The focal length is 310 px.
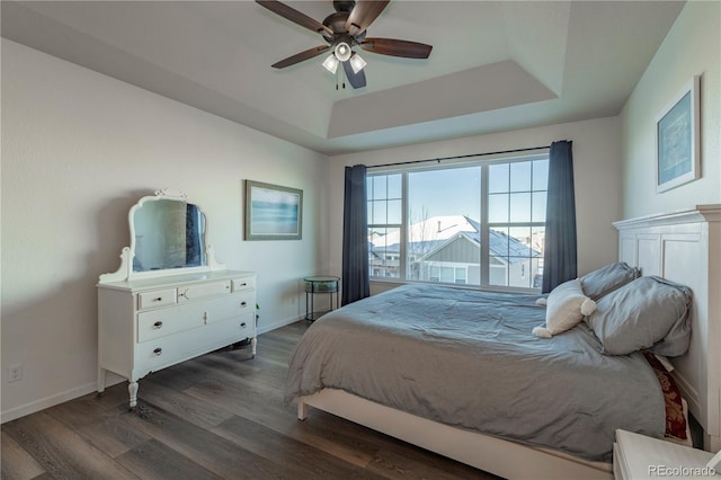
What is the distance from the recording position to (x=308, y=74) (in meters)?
3.28

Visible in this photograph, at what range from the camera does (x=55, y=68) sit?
7.50 feet

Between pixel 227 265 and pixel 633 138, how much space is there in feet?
13.7

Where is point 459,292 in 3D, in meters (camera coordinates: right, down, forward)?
(0.98, 0.52, 3.10)

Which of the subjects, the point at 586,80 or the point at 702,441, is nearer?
the point at 702,441

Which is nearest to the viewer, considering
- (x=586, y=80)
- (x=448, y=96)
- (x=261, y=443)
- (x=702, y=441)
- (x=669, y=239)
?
(x=702, y=441)

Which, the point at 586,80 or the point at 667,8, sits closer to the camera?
the point at 667,8

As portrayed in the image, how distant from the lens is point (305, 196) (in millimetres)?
4648

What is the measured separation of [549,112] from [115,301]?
421cm

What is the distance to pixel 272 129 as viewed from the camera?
3764 mm

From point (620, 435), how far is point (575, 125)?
3.27 metres

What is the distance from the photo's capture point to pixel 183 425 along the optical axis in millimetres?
2070

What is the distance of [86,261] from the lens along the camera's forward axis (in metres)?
2.47

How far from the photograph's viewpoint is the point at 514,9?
213 cm

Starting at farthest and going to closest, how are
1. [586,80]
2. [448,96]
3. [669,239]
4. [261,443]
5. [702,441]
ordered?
[448,96] → [586,80] → [261,443] → [669,239] → [702,441]

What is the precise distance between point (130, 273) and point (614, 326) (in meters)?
3.30

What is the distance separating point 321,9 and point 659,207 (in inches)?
110

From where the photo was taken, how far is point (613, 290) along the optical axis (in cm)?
211

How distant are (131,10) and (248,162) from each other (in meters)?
1.78

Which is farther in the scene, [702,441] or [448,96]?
[448,96]

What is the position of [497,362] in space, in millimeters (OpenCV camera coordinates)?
(690, 616, 1571)

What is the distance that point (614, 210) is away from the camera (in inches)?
129

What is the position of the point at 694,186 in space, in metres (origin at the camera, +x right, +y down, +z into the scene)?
(1.75, -0.28, 1.63)
